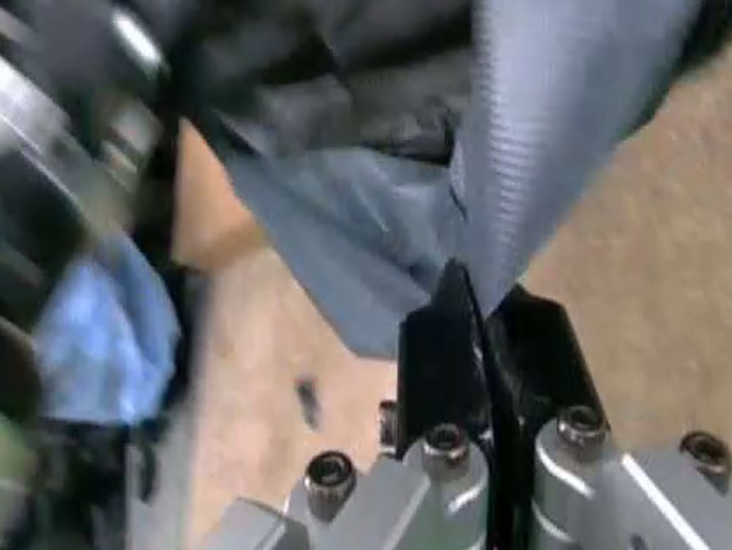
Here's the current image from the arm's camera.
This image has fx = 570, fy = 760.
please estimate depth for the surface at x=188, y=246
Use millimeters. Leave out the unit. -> 769
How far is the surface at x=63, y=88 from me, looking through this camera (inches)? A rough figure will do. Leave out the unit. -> 7
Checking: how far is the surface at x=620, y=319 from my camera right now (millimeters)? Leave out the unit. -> 403
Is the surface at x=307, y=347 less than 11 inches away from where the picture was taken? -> No.
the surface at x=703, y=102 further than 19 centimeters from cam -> Yes.
